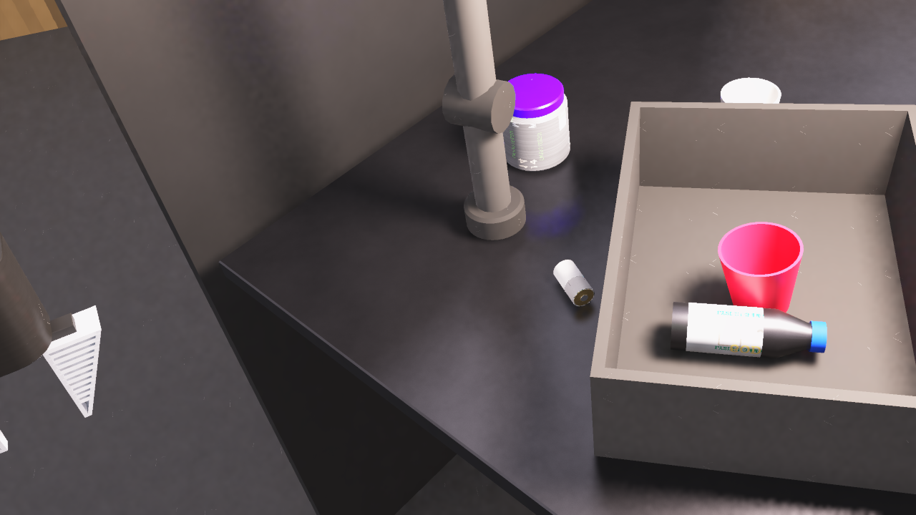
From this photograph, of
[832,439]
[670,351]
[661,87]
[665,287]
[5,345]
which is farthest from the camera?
[661,87]

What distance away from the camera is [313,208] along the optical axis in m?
1.109

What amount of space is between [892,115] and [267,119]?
744 millimetres

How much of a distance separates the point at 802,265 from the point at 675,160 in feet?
0.627

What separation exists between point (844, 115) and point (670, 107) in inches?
7.22

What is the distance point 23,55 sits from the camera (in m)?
3.568

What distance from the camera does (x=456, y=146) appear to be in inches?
45.78

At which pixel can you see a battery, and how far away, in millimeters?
(573, 282), 913 millimeters

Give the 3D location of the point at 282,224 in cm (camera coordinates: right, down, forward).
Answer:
(-22.8, -4.2, 109.4)

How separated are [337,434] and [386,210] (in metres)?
0.582

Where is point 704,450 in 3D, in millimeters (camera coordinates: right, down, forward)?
(217, 169, 741)

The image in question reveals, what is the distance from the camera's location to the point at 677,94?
1.176 m

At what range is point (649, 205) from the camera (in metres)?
1.017

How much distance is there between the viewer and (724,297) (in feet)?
2.946

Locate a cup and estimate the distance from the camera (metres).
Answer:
(761, 258), 0.871 metres

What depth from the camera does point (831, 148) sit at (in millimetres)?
946

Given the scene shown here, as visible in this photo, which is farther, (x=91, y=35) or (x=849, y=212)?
(x=849, y=212)

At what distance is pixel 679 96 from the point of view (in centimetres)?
117.2

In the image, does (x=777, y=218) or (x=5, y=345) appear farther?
(x=777, y=218)
